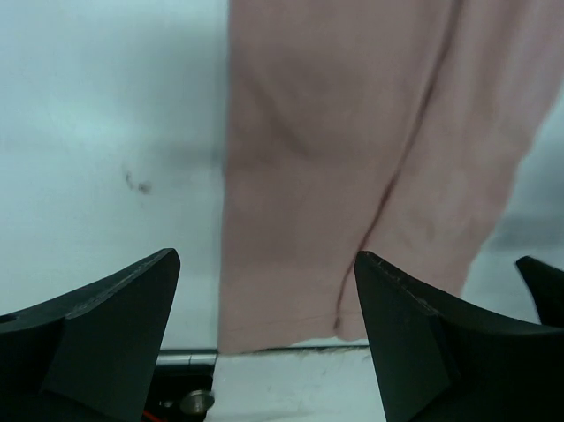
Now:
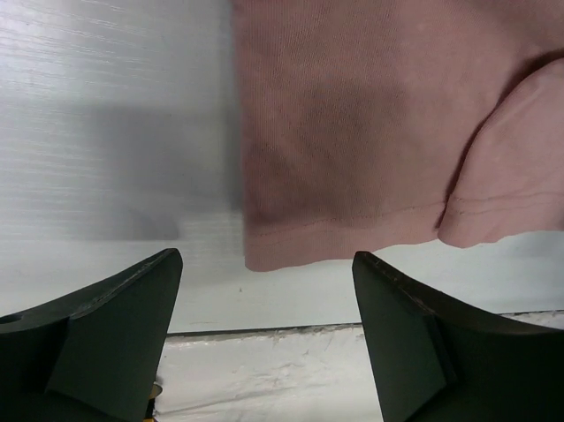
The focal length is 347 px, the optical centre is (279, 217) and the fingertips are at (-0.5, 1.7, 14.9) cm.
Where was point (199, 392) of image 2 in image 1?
[241, 410]
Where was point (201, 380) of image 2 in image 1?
[244, 397]
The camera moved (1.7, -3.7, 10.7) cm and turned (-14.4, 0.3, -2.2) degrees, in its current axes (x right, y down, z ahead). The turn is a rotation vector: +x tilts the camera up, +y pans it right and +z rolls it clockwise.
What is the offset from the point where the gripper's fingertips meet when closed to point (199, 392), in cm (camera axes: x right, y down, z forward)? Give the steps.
Same point in image 1: (241, 410)
Lens distortion: small
With the camera's turn undone = (241, 410) rotated by (14.4, -0.3, 2.2) degrees = (238, 307)
Shift in y = 307 - 392 = -85 px
Pixels from centre = 307 - 217 = 90 px
Depth = (focal length × move down - pixels from centre × move ahead) / shift = (347 × (-3.7) - 90 × 10.7) / (-85) = (-1283.9 - 963) / (-85) = -2246.9 / (-85) = 26.4 cm
Right of the camera ≈ -6.2 cm
Down from the camera ≈ 13.5 cm
Offset = (right, down, depth) - fingertips = (-6.2, 13.5, 26.4) - (-0.5, 1.7, 14.9) = (-5.7, 11.8, 11.5) cm
Between the fingers? no
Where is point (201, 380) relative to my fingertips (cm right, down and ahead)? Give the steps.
Same point in image 1: (244, 397)
Lens distortion: small
With the camera's turn undone = (244, 397) rotated by (14.4, -0.3, 2.2) degrees = (241, 296)
Shift in y = 296 - 380 = -84 px
Pixels from centre = 296 - 217 = 79 px
Depth = (focal length × move down - pixels from centre × move ahead) / shift = (347 × (-3.7) - 79 × 10.7) / (-84) = (-1283.9 - 845.3) / (-84) = -2129.2 / (-84) = 25.3 cm
Right of the camera ≈ -5.7 cm
Down from the camera ≈ 12.0 cm
Offset = (right, down, depth) - fingertips = (-5.7, 12.0, 25.3) - (-0.5, 1.7, 14.9) = (-5.2, 10.3, 10.4) cm
Between the fingers? no
